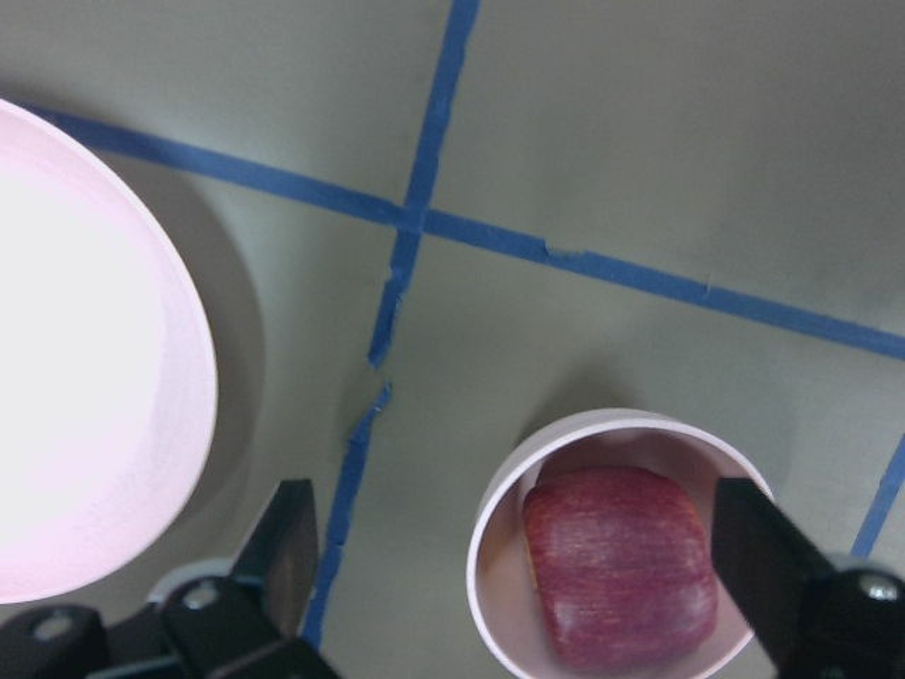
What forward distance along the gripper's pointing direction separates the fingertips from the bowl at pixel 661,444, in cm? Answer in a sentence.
Depth-wise, along the approach, the bowl at pixel 661,444 lies in front of the fingers by 11.3 cm.

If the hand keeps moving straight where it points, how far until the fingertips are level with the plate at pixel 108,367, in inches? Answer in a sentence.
The approach-axis offset between the TCP and the plate at pixel 108,367 is 4.2 in.

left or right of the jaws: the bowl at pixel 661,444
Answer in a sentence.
In the photo, the bowl at pixel 661,444 is found to the right of the gripper.

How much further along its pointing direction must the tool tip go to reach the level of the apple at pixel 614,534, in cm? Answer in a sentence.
The approach depth from the fingertips to the apple at pixel 614,534 is about 7.9 cm.

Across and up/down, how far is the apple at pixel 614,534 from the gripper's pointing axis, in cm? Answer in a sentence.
The sideways and vertical offset from the gripper's axis to the apple at pixel 614,534 is 4.2 cm right and 5.1 cm down.

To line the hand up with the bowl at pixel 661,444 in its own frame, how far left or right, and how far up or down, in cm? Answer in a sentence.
To line the gripper up with the bowl at pixel 661,444 in its own frame, it should move 6.7 cm right and 2.9 cm down.

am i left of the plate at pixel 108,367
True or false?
false

